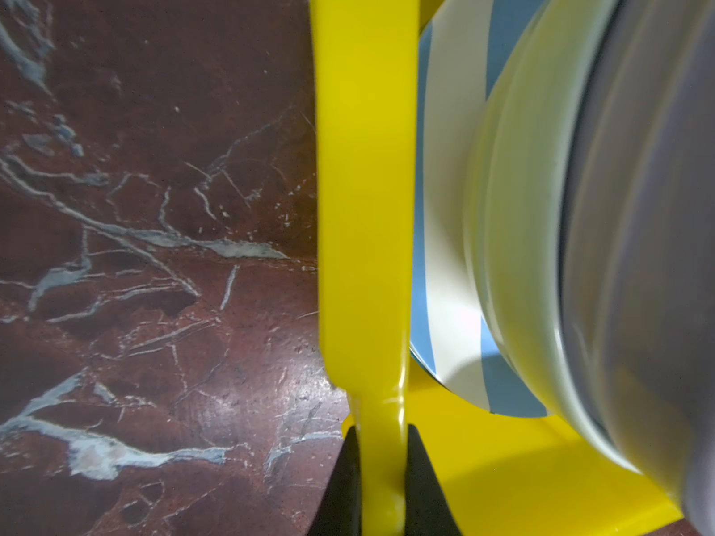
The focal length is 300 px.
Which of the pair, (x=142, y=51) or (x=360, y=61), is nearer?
(x=360, y=61)

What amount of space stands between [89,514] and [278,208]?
0.546 feet

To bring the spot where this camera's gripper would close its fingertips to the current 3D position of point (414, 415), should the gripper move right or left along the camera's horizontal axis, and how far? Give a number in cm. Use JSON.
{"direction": "right", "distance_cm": 1.9}

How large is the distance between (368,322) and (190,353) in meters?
0.123

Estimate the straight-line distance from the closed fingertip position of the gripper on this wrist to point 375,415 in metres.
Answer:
0.029

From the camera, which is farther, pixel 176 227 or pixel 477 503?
pixel 176 227

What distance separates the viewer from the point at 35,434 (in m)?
0.146

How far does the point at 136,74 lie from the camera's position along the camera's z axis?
0.131 m

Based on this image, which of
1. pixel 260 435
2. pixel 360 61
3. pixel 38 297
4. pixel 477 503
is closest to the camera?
pixel 360 61

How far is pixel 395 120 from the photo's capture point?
61 millimetres

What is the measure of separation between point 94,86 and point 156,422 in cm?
14.1

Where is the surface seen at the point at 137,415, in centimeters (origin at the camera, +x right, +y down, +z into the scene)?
(-10.5, 6.6, 15.4)

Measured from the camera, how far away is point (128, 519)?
0.162m

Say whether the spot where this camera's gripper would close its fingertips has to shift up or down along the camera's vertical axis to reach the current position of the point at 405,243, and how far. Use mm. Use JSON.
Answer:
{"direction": "up", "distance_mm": 56}

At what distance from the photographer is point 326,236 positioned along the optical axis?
6.6 cm

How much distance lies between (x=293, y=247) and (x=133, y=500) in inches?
5.64

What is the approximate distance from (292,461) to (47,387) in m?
0.118

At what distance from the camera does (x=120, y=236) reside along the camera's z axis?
14.0 centimetres

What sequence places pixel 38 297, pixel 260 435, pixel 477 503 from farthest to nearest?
1. pixel 260 435
2. pixel 38 297
3. pixel 477 503

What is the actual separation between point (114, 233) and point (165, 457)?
10.6 cm

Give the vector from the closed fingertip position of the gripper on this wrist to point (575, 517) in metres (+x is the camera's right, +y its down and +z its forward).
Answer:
(0.075, 0.037, 0.013)

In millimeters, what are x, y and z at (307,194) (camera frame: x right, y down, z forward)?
(-24, -34, 153)

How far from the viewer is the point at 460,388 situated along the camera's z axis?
5.50 inches

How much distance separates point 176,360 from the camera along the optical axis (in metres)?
0.154

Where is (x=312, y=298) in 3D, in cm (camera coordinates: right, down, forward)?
(-2.3, 1.5, 16.3)

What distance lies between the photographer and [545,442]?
0.133m

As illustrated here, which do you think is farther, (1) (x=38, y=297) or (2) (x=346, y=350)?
(1) (x=38, y=297)
